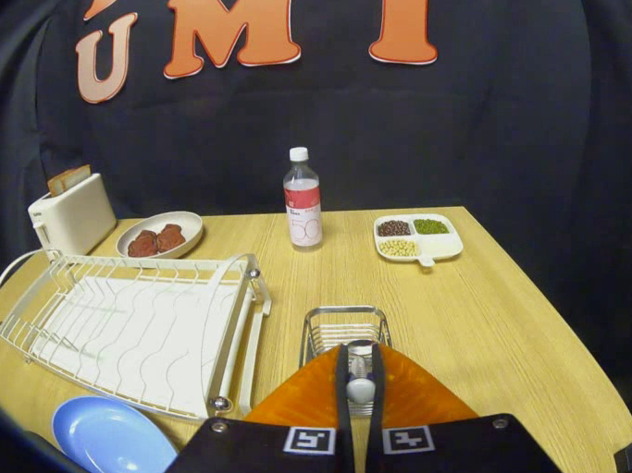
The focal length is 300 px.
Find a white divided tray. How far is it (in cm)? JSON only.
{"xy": [419, 237], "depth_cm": 51.7}
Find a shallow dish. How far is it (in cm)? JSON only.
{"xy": [160, 235], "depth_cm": 52.3}
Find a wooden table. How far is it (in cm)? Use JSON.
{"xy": [497, 332], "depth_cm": 32.4}
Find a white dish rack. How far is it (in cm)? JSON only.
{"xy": [136, 332], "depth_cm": 29.3}
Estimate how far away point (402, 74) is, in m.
0.588
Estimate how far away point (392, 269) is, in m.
0.469
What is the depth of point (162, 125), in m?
0.599
